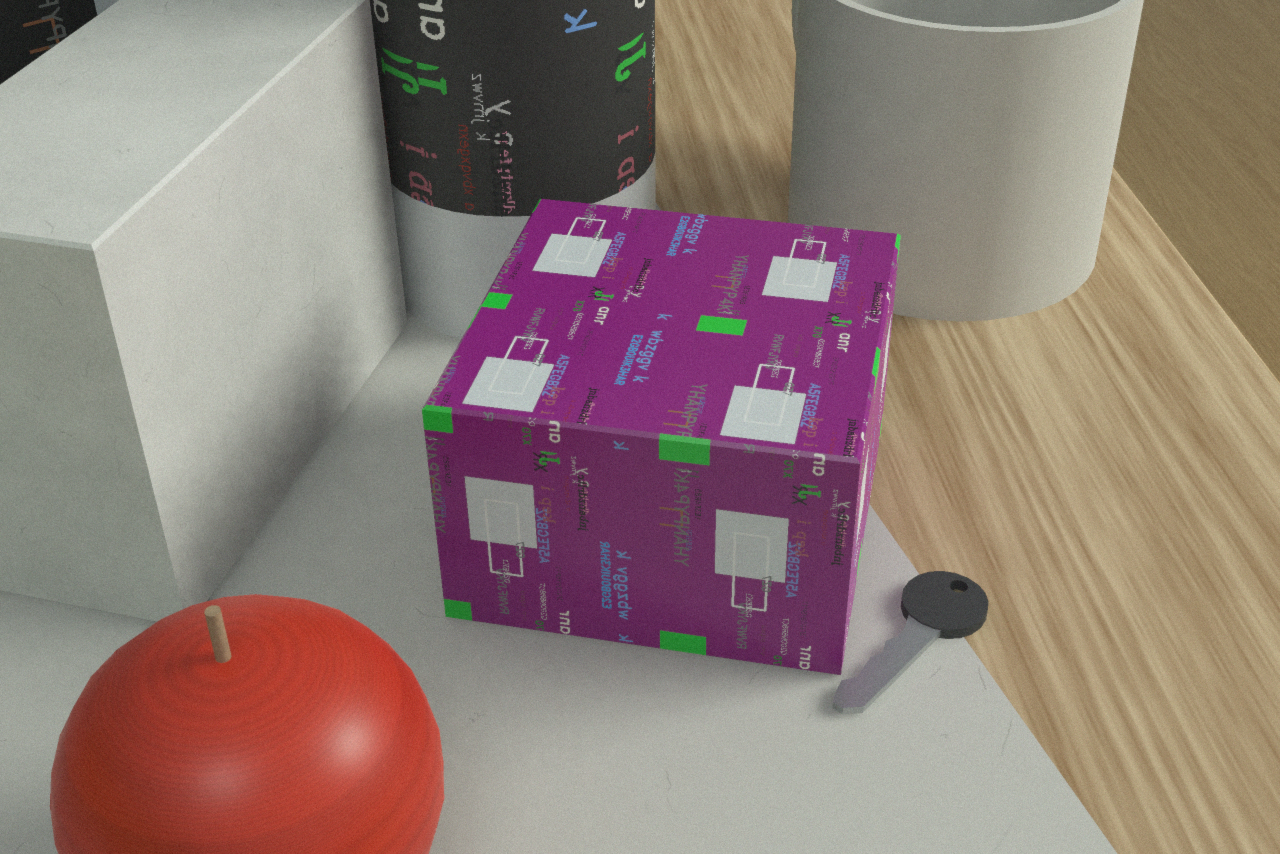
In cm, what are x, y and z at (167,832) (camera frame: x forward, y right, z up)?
(24.0, -7.1, -6.1)

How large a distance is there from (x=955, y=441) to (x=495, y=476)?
0.133 meters

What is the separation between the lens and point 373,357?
422 mm

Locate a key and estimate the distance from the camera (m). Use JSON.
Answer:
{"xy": [920, 631], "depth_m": 0.339}

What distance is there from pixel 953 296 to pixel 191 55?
209 mm

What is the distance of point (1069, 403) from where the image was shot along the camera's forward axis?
0.410m

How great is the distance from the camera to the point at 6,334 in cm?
30.7

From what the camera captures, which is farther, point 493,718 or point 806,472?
point 493,718

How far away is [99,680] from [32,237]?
8.6 cm

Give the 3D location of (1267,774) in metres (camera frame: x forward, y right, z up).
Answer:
(0.310, 0.123, -0.068)

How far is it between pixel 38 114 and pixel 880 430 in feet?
0.677

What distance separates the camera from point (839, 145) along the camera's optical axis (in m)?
0.428

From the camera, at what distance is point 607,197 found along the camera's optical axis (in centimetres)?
41.7

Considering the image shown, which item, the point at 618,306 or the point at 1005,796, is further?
the point at 618,306

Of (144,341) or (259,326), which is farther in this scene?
(259,326)

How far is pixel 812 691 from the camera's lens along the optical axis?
328 millimetres

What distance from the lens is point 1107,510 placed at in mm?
375

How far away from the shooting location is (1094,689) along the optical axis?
1.078ft
